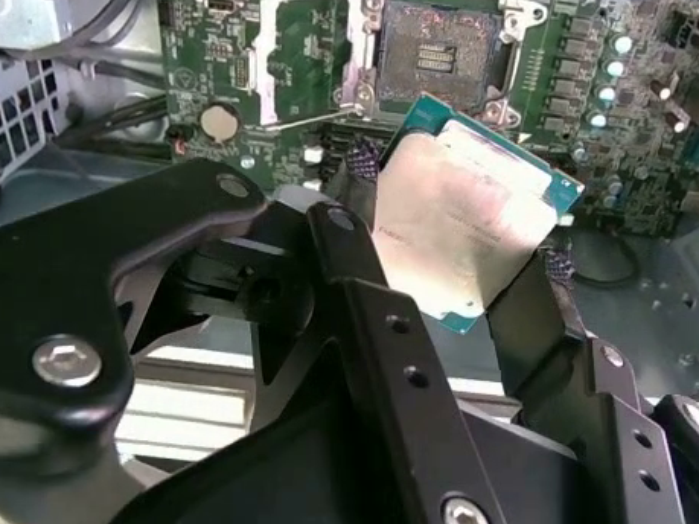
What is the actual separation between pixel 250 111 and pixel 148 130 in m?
0.072

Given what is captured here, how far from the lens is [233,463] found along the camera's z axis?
65mm

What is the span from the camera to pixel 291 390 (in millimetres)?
95

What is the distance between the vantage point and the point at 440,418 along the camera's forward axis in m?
0.073

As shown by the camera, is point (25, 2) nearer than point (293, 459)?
No

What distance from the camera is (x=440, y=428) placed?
0.071 metres

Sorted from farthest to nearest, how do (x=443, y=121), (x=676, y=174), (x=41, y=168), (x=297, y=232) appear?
(x=41, y=168) → (x=676, y=174) → (x=443, y=121) → (x=297, y=232)

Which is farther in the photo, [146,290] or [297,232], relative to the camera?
[297,232]

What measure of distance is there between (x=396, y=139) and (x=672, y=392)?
187mm

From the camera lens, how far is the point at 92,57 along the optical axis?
0.347 meters

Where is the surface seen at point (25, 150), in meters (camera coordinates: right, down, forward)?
(-0.168, -0.058, 0.327)

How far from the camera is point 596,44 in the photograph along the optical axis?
29.9 centimetres

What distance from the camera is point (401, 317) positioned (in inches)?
3.48

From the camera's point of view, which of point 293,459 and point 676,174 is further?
point 676,174

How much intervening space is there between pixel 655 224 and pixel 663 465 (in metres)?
0.308

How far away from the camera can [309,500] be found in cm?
6.4

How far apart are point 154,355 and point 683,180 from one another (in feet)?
0.942

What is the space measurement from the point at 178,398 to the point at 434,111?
0.561 ft

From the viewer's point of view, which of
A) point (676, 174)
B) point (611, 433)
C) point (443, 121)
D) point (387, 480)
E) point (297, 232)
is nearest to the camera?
point (387, 480)

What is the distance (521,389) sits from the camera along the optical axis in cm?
12.9

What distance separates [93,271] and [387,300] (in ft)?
0.130

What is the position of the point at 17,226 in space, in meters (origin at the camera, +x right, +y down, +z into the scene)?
(-0.041, -0.004, 0.077)

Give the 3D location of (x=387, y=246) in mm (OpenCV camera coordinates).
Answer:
(9, -4, 147)
